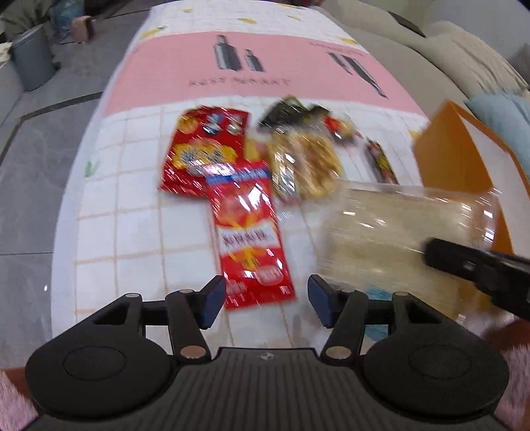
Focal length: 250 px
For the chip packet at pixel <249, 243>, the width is 55 mm.
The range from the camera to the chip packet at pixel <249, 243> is 214 mm.
